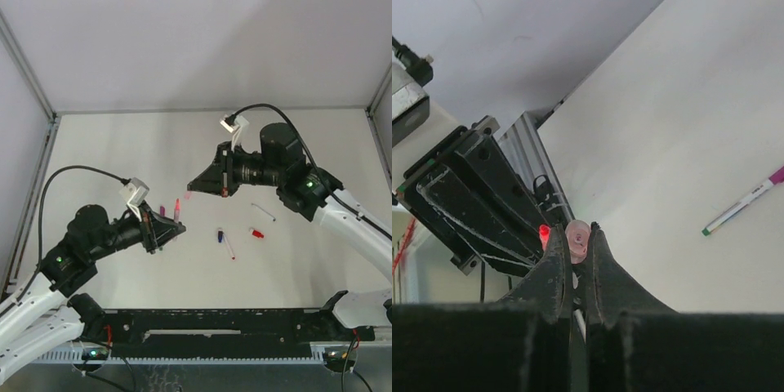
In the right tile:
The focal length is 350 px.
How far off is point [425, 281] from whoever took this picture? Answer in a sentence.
The distance from the camera to point [425, 281] is 0.839 m.
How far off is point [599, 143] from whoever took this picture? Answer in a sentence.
The distance from the camera to point [599, 143] is 0.613 m.
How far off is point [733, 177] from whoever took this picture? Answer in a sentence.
The distance from the camera to point [733, 177] is 0.446 m.
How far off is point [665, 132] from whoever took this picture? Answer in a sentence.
The distance from the camera to point [665, 132] is 0.534 m.
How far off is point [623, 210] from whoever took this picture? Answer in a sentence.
The distance from the camera to point [623, 210] is 0.539 m.
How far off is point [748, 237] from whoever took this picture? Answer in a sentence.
The distance from the camera to point [748, 237] is 0.414 m.
